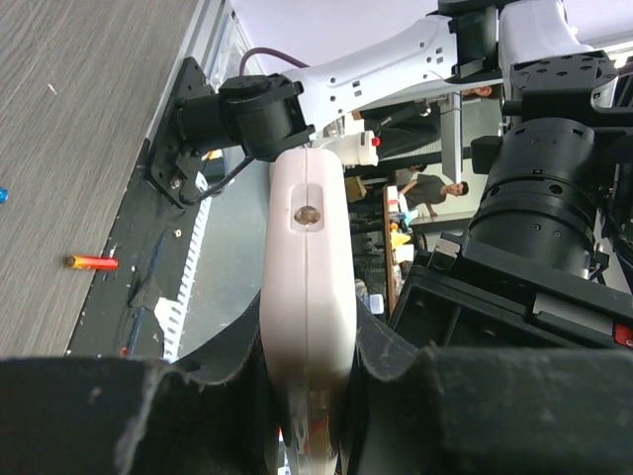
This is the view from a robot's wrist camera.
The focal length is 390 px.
how far away is the surface at column 322, row 230 from the camera in this shot
Measure in m. Round it. Reply in plain English.
I'd say 0.07 meters.
what is distance of the surface at column 508, row 89 to the camera
Measure in m. Round it. Reply in plain English.
Close to 0.28 meters.
From the camera's point of view, how much farther is the surface at column 238, row 132 than the surface at column 514, row 216 (m)? Round it. Reply in plain English.
0.23 meters.
Taking the surface at column 570, row 297 as the closer one, how much farther is the surface at column 560, row 188 (m)? Round it. Reply in plain English.
0.04 meters more distance.
Find the distance between the surface at column 39, row 171 and the camera. Measure in m. Round it. Reply in plain English.
Close to 0.28 meters.
distance from the surface at column 322, row 230 to the surface at column 238, row 132 (m)? Round it. Reply in plain English.
0.37 meters
